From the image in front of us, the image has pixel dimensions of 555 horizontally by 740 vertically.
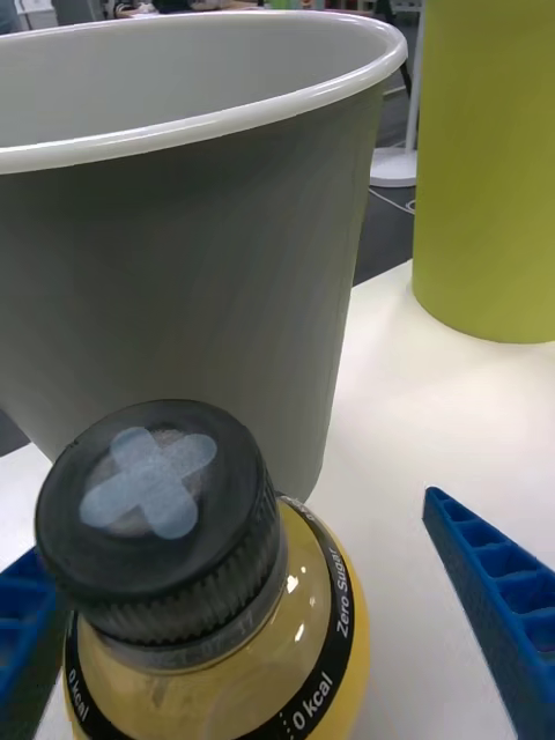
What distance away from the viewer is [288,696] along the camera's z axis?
0.233 feet

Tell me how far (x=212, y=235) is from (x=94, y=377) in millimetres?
61

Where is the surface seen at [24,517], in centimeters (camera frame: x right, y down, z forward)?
(-16.0, 9.2, 28.8)

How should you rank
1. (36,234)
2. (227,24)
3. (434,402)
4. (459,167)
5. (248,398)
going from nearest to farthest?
(36,234) < (248,398) < (227,24) < (459,167) < (434,402)

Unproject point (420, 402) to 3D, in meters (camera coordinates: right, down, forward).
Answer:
(0.106, 0.022, 0.334)

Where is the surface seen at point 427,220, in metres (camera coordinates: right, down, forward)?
(0.120, -0.121, 0.359)

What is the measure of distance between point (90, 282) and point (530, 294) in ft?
1.07

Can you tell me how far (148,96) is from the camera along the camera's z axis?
0.25m

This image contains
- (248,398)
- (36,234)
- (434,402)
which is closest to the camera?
(36,234)

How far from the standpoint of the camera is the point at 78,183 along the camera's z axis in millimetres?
92

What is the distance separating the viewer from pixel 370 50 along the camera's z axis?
165mm

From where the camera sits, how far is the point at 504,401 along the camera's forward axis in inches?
12.97

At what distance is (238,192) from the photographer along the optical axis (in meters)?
0.11

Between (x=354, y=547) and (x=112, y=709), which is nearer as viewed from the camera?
(x=112, y=709)

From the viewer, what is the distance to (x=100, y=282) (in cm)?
11.4

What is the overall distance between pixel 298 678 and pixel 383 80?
5.57 inches

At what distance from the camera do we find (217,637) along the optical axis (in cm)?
6.2

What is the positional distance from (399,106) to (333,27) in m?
3.44

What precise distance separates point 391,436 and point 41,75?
289 millimetres

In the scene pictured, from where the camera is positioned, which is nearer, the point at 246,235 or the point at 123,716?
the point at 123,716

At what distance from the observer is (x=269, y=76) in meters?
0.23

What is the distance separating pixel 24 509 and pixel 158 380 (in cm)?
21.0

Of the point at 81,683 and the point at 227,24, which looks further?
the point at 227,24
